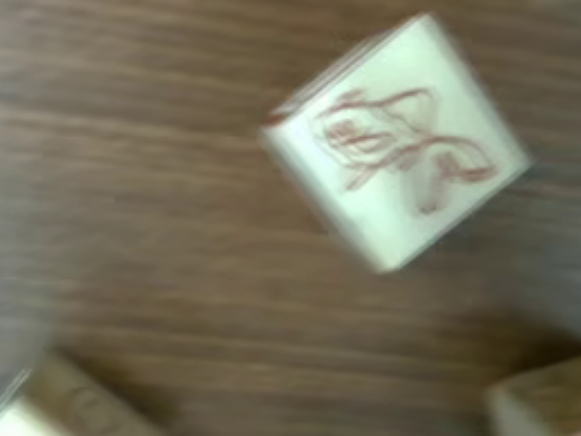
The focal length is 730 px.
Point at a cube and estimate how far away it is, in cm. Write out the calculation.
Location: (398, 150)
Endpoints: (316, 205), (477, 81)
Span in the image = √((477 − 316)² + (205 − 81)²) = 203 px
Actual span ≈ 3.2 cm
Depth = focal length × actual span ÷ span in the image = 730 × 3.2 ÷ 203 = 11.5 cm
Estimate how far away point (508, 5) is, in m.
0.14
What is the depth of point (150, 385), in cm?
15.1
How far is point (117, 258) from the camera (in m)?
0.15
